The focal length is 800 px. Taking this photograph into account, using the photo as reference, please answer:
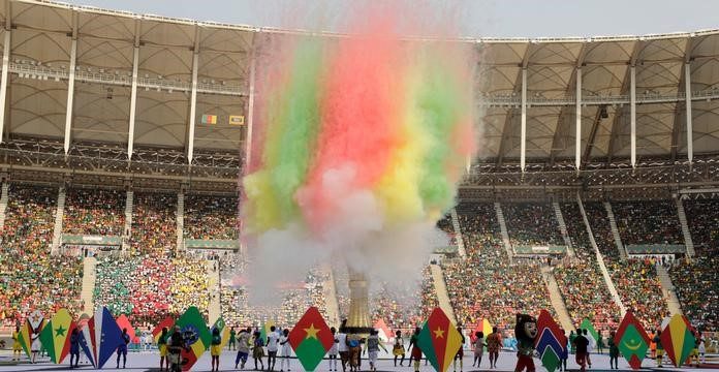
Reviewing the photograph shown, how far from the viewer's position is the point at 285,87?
27.8 m

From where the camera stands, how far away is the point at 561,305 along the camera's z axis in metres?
53.8

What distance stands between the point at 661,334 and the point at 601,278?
28.4 m

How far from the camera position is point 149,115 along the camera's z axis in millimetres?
61500

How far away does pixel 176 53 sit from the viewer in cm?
5753

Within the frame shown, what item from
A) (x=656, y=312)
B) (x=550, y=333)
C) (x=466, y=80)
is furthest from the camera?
(x=656, y=312)

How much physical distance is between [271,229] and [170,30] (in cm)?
3176

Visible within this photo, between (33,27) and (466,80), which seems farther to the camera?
(33,27)

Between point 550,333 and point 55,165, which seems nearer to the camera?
point 550,333

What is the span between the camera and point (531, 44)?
55.6 meters

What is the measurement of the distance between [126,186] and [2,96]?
12.5m

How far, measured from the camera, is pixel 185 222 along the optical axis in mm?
59031

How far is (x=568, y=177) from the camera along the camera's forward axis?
209 feet

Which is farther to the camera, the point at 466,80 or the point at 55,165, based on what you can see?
the point at 55,165

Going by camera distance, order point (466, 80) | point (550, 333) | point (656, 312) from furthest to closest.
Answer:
1. point (656, 312)
2. point (466, 80)
3. point (550, 333)

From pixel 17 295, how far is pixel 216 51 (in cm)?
2118

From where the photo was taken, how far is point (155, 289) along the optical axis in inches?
1988

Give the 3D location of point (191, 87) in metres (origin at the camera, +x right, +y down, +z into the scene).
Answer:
(-11.55, -6.79, 54.94)

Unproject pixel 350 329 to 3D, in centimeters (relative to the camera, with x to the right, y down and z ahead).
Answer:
(-30, 488, 2727)

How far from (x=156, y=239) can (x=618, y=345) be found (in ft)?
122

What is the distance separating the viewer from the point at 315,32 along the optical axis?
2738 cm

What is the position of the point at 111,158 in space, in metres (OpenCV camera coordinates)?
(-17.56, -1.94, 56.47)

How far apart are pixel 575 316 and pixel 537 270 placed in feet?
19.0
